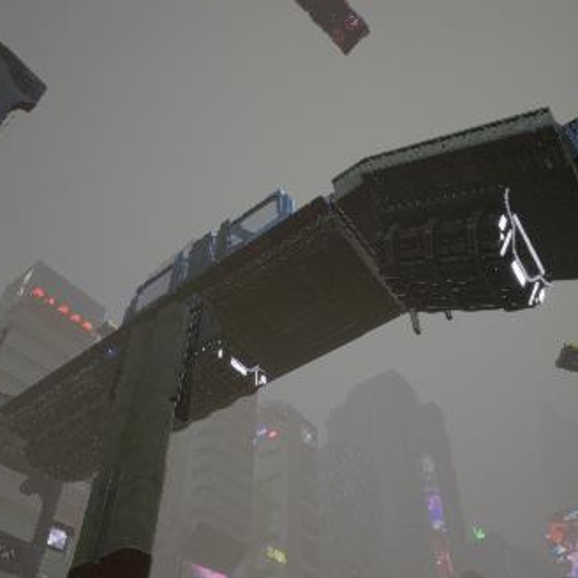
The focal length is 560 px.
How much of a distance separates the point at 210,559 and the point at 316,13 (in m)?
58.4

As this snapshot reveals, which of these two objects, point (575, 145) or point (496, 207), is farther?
point (496, 207)

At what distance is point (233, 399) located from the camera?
22372mm

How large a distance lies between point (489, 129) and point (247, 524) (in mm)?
65021

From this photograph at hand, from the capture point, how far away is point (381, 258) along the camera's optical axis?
17200 mm

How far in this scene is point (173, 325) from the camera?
55.4 feet

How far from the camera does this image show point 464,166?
15487 millimetres

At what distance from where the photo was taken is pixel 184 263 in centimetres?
2356

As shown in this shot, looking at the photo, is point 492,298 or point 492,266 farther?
point 492,298

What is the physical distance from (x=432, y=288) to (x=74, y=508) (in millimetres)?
53961

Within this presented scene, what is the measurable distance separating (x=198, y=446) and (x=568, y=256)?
6412cm

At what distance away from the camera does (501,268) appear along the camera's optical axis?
589 inches

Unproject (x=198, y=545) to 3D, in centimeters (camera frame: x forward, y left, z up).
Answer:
(6339, 1087, -3084)

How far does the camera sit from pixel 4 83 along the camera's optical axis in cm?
1849

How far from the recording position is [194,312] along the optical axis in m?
18.9

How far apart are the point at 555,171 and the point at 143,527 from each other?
12.8 metres

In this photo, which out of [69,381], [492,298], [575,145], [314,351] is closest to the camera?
[575,145]

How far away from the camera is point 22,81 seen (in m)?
19.2

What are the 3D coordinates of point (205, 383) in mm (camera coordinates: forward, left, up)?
(21137, 3131, -3710)

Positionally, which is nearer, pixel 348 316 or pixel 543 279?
pixel 543 279

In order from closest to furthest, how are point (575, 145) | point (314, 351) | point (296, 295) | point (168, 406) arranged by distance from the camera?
point (575, 145), point (168, 406), point (296, 295), point (314, 351)

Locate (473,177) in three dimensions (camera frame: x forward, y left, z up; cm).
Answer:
(1535, -485, 275)

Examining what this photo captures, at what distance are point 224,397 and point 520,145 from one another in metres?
13.5
